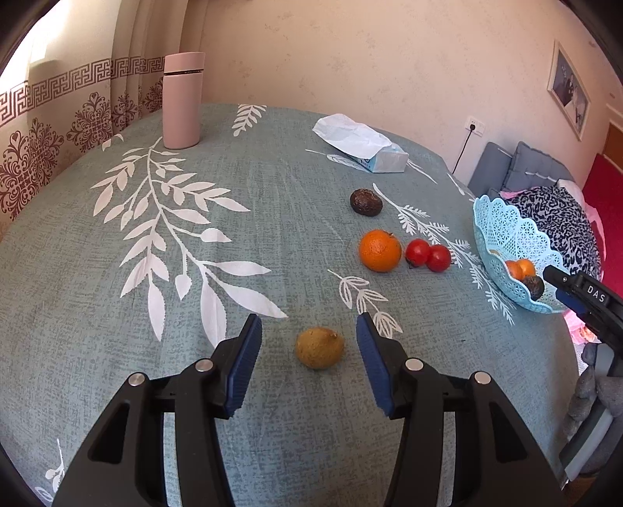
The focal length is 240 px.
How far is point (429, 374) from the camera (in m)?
0.067
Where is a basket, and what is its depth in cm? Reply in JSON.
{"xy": [506, 250], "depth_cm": 29.6}
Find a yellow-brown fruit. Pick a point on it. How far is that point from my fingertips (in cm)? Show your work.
Where the fingertips would meet: pixel (308, 320), depth ≈ 13.1 cm
Yellow-brown fruit: pixel (319, 347), depth ≈ 12.8 cm
Forward = object depth - fingertip depth = 12.8 - 13.1 = -0.3 cm
Right of the fingertips ≈ 0.7 cm
Down from the fingertips ≈ 1.6 cm
Total distance = √(forward² + right² + down²) = √((-0.3)² + 0.7² + 1.6²) = 1.8 cm
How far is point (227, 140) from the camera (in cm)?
35.6
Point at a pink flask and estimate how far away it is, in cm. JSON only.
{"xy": [182, 101], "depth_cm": 26.5}
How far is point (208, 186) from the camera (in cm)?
25.0
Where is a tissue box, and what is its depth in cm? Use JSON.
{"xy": [366, 150], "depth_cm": 33.8}
